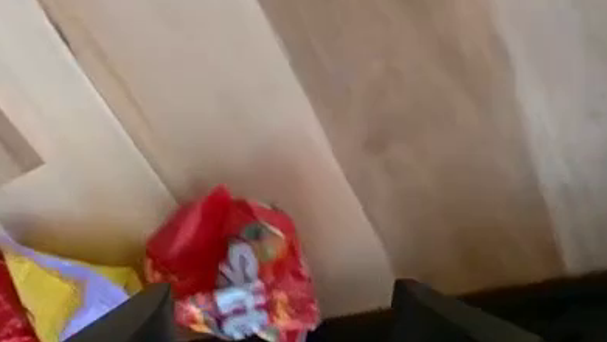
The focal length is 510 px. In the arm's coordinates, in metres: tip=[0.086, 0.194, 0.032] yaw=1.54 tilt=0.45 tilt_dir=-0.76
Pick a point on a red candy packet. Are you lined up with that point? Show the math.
Red candy packet: at (224, 252)
Spot straight below the gripper: (327, 193)
Error right in the picture: about -0.023 m
Error up in the picture: about -0.011 m
Picture right, in the arm's axes = (cos(yaw), sin(yaw)) = (cos(1.54), sin(1.54)) = (0.031, 1.000)
Picture up, in the arm's axes = (-sin(yaw), cos(yaw)) = (-1.000, 0.031)
Move = error right * picture right + error up * picture up = -0.023 * (0.031, 1.000) + (-0.011) * (-1.000, 0.031) = (0.010, -0.023) m
Target = tip + move = (0.086, 0.194) + (0.010, -0.023) = (0.096, 0.171) m
Length of the move = sqrt(0.010^2 + (-0.023)^2) = 0.025 m
Lined up (within 0.02 m)? 0.025 >= 0.02, so no
